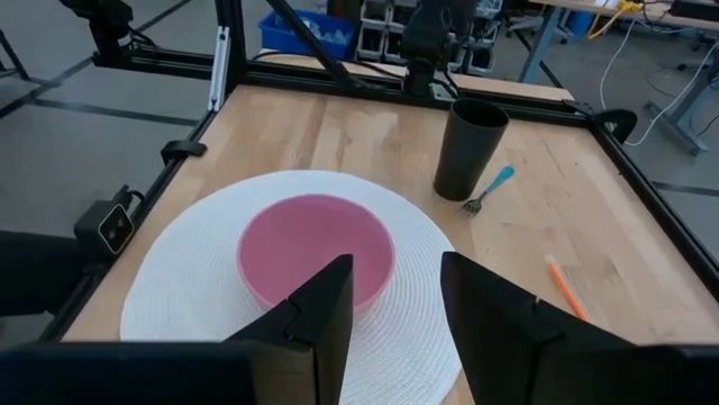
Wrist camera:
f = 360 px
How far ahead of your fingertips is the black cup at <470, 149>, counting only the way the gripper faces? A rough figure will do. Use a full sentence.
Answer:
The axial distance from the jaws to the black cup at <470, 149> is 0.37 m.
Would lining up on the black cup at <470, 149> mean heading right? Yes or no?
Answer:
yes
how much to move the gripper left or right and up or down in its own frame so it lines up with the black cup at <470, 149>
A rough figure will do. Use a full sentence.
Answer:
It's 0.13 m right and 0.04 m down in the gripper's frame.
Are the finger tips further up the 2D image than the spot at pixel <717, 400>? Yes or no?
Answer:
Yes.
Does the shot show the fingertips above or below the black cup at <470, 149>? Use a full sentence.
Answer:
The fingertips appear below the black cup at <470, 149> in the shot.
